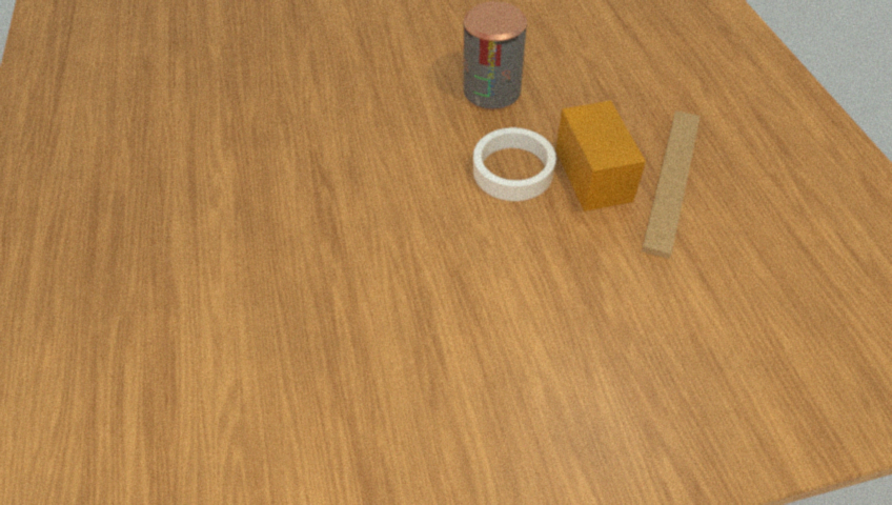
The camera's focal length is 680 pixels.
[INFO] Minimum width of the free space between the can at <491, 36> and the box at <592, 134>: 9 centimetres
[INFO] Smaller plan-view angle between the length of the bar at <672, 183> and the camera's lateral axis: 70 deg
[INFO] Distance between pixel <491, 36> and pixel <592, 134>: 16 centimetres
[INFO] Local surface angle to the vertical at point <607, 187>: 0 deg
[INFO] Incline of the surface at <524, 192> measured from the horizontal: 90 deg
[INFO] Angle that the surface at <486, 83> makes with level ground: 90 deg
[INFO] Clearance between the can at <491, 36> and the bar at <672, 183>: 19 centimetres
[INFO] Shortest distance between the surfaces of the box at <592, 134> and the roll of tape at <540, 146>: 1 centimetre
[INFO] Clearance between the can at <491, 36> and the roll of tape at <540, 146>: 6 centimetres
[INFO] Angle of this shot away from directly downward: 37 deg
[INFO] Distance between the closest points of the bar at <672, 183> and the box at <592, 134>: 2 centimetres
